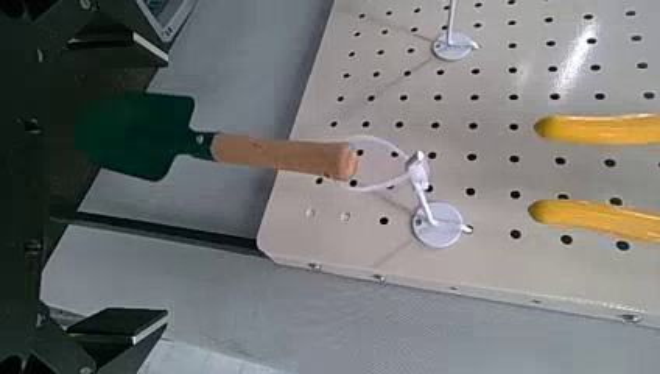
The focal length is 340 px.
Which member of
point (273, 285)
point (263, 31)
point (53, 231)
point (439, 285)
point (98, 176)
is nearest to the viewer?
point (439, 285)

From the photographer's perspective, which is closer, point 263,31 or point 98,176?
point 98,176

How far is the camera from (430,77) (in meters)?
0.297

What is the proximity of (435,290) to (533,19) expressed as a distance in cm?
25.4

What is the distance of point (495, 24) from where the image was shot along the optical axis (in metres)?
0.306

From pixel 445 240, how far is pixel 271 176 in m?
0.177

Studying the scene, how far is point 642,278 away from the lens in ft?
0.627

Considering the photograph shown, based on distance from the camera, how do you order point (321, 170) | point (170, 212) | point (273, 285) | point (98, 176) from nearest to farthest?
point (321, 170) < point (273, 285) < point (170, 212) < point (98, 176)

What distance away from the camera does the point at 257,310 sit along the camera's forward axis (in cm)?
27.2

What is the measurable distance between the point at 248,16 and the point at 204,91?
13.7 cm

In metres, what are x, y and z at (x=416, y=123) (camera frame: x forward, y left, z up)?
(0.278, -0.070, 0.054)

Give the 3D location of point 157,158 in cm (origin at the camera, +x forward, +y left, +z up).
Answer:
(21.5, 11.1, 2.0)

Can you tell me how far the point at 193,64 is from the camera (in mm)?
449

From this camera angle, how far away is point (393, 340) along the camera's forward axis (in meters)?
0.238

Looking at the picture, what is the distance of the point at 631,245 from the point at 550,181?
0.057 meters

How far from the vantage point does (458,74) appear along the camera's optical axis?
29.0 cm

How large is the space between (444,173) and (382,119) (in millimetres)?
74

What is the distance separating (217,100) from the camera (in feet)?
1.320

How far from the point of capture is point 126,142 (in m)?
0.225

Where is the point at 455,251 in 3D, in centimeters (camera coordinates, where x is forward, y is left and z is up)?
(22.4, -8.2, -4.2)

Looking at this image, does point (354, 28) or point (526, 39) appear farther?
point (354, 28)

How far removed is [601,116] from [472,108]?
87mm
